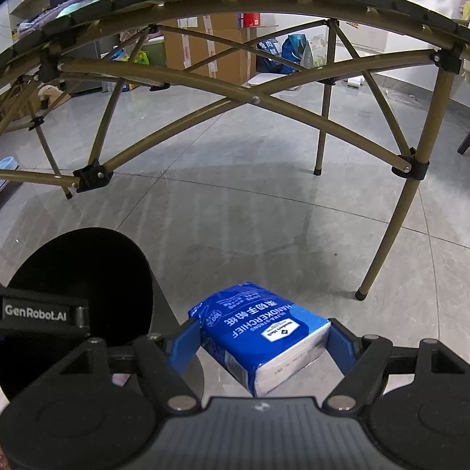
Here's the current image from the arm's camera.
Quick check: the blue handkerchief tissue pack wider than 2 cm? Reply YES or NO. YES
How far is the bin located at x=80, y=281 from the blue handkerchief tissue pack located at x=259, y=332? A rough figure will do. 31 cm
Please report the distance between the lens and the blue handkerchief tissue pack. A rough figure will do. 12 cm
